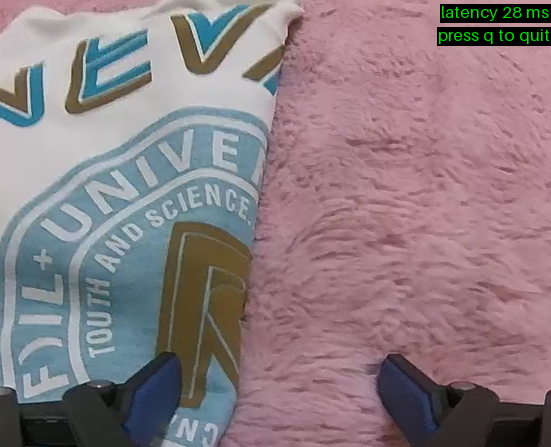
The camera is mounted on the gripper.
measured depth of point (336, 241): 17.8 centimetres
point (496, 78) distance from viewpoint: 23.4 centimetres
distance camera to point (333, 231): 18.1 centimetres
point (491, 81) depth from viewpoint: 23.2 centimetres
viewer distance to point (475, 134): 20.4 centimetres
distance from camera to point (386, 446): 13.4 centimetres
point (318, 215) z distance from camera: 18.7 centimetres
